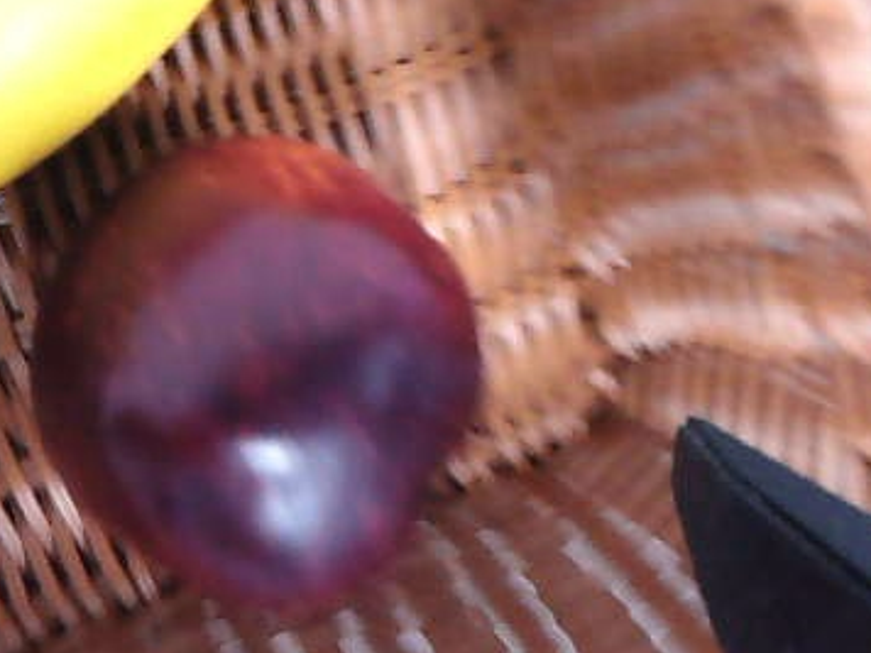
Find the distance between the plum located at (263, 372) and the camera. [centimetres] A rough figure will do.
Approximately 13 centimetres.
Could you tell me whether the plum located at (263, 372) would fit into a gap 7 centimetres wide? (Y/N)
Y.
